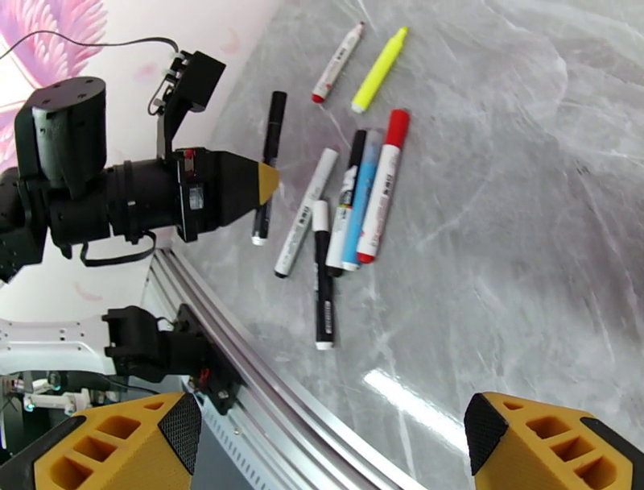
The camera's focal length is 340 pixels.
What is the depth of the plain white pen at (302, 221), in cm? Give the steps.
Actual size ≈ 14.2 cm
Edge pixels: (280, 275), (332, 150)
Apparent size = √((332 - 280)² + (275 - 150)²) = 135 px
Depth = focal length × actual size / apparent size = 340 × 14.2 / 135 = 35.8 cm
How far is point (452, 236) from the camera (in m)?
0.254
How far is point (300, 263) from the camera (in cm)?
35.8
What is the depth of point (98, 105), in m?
0.158
